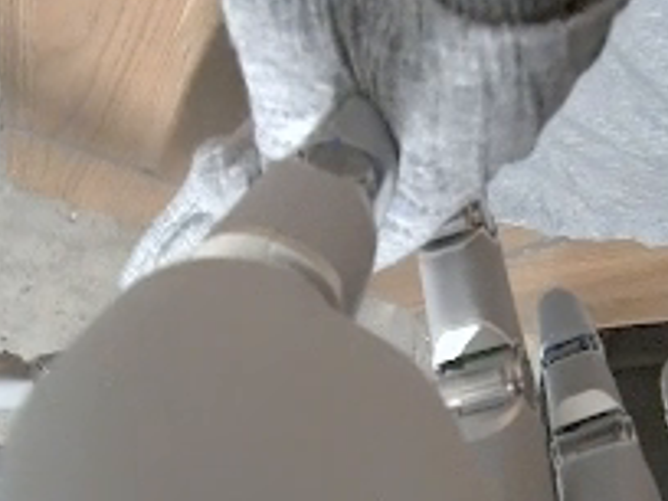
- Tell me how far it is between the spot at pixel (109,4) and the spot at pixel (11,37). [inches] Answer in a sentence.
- The estimated distance from the spot at pixel (11,37) to the spot at pixel (109,4) is 5.0 inches.
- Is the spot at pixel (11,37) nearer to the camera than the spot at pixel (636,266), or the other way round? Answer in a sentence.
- Checking the spot at pixel (636,266) against the spot at pixel (11,37), the one with less depth is the spot at pixel (11,37).
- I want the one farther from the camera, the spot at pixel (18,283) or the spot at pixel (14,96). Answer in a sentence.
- Comparing how far the spot at pixel (18,283) and the spot at pixel (14,96) are from the camera, the farther is the spot at pixel (18,283).
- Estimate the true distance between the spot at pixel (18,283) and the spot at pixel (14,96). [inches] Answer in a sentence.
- The straight-line distance between the spot at pixel (18,283) and the spot at pixel (14,96) is 13.8 inches.
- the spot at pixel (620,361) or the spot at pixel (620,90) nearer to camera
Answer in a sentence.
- Of the spot at pixel (620,361) and the spot at pixel (620,90), the lower depth value goes to the spot at pixel (620,90).
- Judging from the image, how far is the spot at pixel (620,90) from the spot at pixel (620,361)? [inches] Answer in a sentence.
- Measured in 3D, the distance from the spot at pixel (620,90) to the spot at pixel (620,361) is 22.9 inches.
